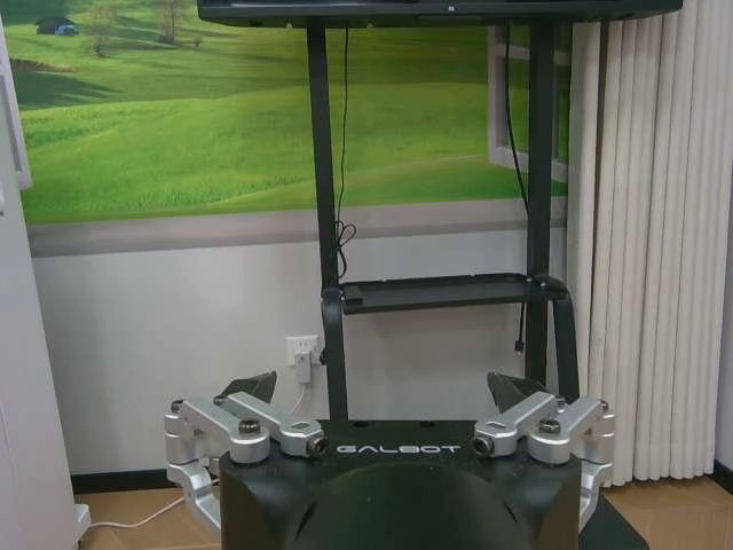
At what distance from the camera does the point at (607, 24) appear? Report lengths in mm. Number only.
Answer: 998
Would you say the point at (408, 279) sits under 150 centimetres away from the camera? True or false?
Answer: true
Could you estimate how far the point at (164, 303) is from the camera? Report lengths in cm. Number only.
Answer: 118.6
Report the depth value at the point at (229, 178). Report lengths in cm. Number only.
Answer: 113.5
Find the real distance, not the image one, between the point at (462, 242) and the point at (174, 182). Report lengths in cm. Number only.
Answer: 75.7
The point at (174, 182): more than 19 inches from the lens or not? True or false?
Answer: true
